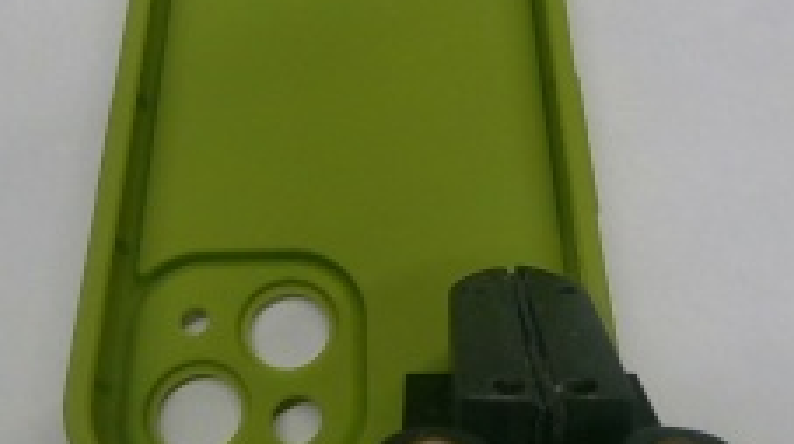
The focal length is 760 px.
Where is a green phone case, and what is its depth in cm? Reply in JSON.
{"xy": [348, 148], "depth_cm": 12.9}
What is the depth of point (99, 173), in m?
0.124
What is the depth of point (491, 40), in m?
0.145
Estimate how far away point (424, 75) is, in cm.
13.9
